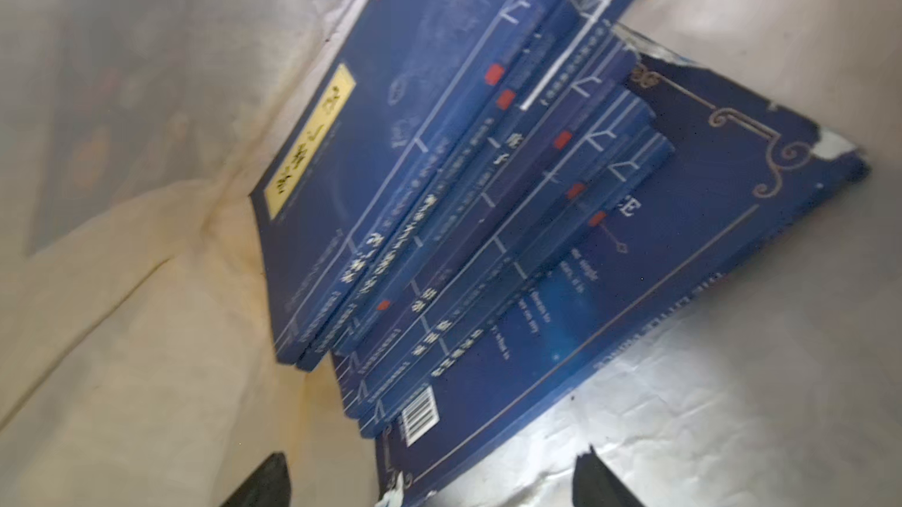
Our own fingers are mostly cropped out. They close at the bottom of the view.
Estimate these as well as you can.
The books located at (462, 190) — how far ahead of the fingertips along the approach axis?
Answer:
9.9 cm.
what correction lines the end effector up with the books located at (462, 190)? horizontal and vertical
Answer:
Right by 1.1 cm and up by 3.8 cm.
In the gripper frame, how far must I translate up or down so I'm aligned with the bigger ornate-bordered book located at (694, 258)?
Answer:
Up by 2.8 cm.
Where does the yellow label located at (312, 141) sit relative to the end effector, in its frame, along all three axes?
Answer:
Left by 7.3 cm, up by 4.3 cm and forward by 16.9 cm.
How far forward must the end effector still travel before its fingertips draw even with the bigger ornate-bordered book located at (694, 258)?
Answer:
5.8 cm.
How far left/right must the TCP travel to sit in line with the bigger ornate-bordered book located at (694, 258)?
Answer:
Right by 8.8 cm.
